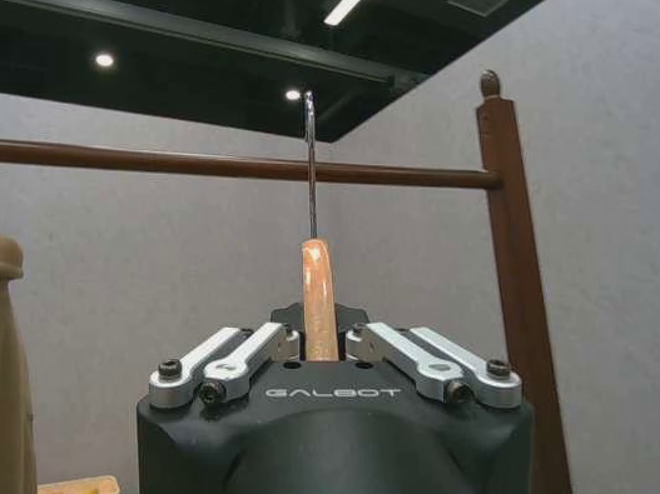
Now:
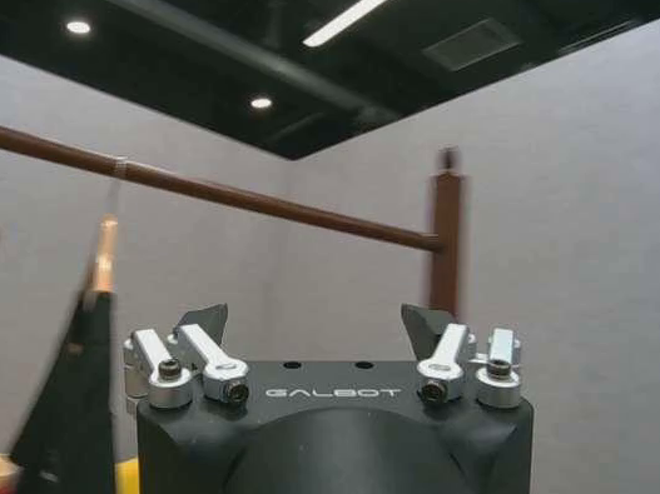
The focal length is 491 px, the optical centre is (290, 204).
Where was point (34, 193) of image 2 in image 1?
[87, 221]
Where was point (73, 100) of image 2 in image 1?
[106, 125]
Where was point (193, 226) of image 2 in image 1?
[246, 226]
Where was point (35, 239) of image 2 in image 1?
[97, 265]
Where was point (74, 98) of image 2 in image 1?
[106, 122]
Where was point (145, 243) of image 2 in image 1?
[202, 250]
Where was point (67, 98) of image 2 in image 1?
[99, 124]
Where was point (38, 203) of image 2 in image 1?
[93, 230]
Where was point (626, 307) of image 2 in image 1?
out of view
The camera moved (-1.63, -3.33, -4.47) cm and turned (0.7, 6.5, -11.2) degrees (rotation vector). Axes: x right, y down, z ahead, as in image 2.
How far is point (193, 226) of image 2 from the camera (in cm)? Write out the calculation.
Match in image 1: (246, 226)
Lens distortion: small
Without the rotation = (246, 226) rotated by (-0.7, -6.5, 11.2) degrees = (185, 218)
Parallax in x = 185 − 193 = -8 px, too small to triangulate
Depth ≈ 175.3 cm
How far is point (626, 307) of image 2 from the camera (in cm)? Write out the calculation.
Match in image 1: out of view, so can't triangulate
Depth ≈ 92.8 cm
